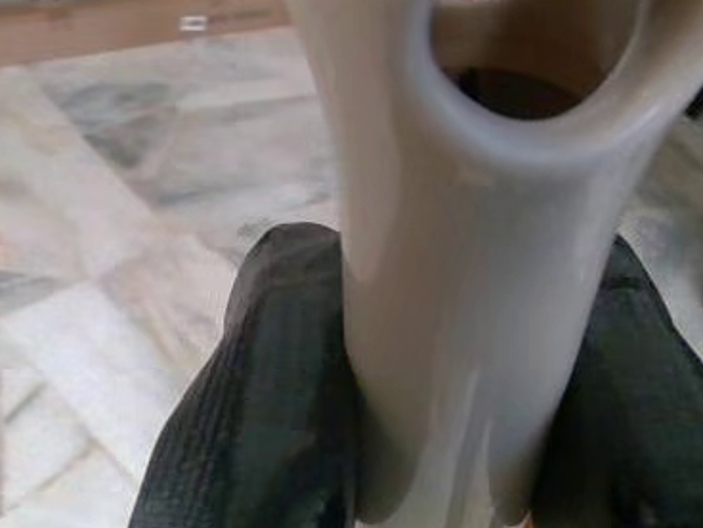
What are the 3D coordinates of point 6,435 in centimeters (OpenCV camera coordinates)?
(-39.5, 19.5, 91.7)

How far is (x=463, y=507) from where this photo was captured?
0.249ft

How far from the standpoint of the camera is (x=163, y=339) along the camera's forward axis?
1038 millimetres

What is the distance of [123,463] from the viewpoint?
91.5 centimetres

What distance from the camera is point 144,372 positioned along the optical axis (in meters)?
1.001

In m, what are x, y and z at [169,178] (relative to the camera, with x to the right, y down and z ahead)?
(-0.293, -0.138, 1.257)

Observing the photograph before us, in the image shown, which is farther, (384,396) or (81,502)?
(81,502)

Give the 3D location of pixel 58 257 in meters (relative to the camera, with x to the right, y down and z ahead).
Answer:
(-0.411, -0.011, 1.107)

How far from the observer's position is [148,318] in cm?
105.9

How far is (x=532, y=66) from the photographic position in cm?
6.3

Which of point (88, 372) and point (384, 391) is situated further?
point (88, 372)

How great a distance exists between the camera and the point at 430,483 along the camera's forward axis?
0.239 feet

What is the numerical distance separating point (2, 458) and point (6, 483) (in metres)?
0.031

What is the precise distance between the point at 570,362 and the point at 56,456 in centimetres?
93.6

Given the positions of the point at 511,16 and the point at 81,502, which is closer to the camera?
the point at 511,16

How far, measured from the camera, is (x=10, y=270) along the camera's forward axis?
107.5 centimetres

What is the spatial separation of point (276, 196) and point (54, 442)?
52.1 centimetres

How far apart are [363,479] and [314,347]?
0.015m

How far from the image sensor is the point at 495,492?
0.075m

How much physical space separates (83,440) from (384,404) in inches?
36.70
